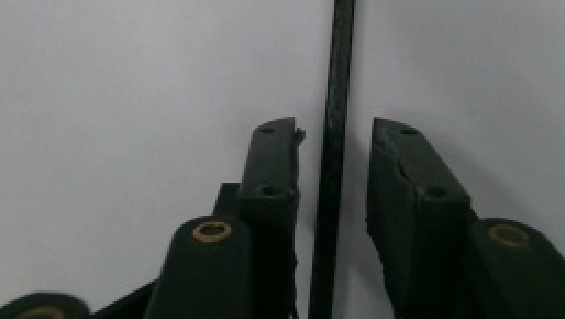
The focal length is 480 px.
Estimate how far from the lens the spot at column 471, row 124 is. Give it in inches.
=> 4.5 inches
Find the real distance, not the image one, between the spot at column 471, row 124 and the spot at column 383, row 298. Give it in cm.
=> 4.7 centimeters
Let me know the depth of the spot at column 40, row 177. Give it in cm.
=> 12.5 centimeters
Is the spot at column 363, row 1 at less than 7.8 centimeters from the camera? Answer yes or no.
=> no
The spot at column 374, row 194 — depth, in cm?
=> 9.1 centimeters
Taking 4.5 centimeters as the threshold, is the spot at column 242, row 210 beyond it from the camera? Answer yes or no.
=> yes
